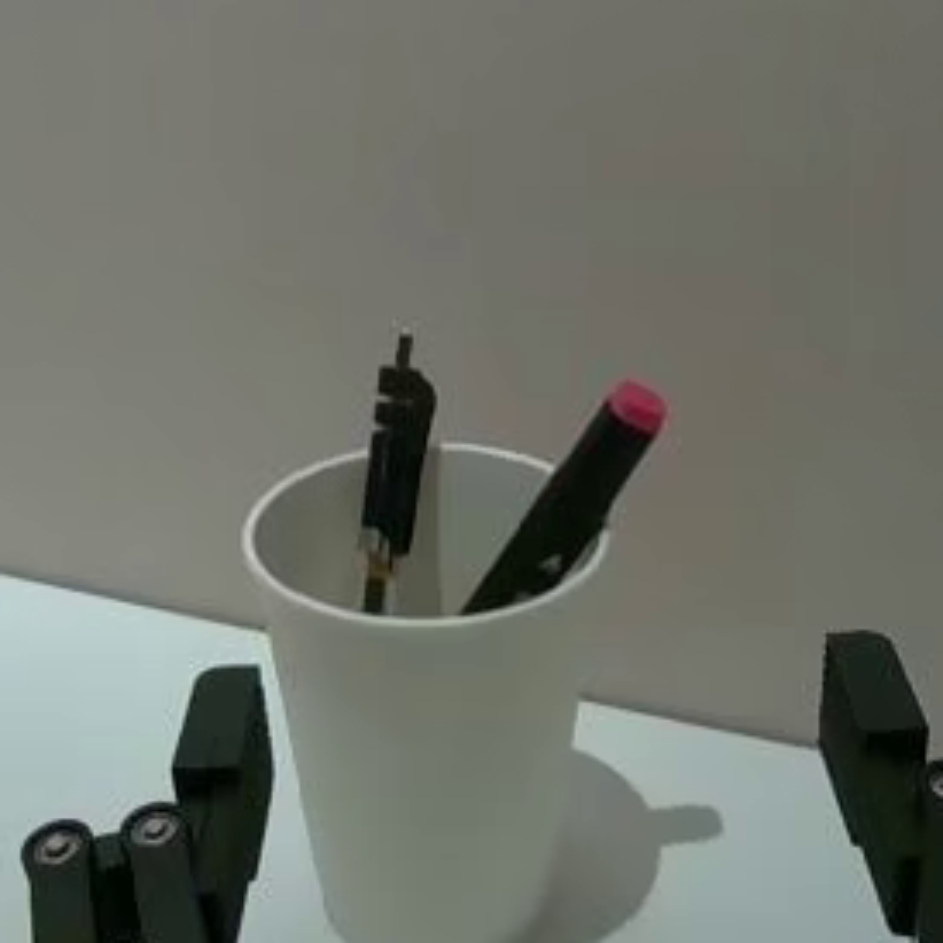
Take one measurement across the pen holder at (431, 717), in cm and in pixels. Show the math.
Physical size ~ 10.9 cm
Opposite edges: (418, 516), (515, 939)
Size in pixels = sqrt((515 - 418)**2 + (939 - 516)**2) = 434 px
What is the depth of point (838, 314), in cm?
37.3
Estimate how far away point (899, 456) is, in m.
0.380
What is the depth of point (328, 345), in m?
0.434
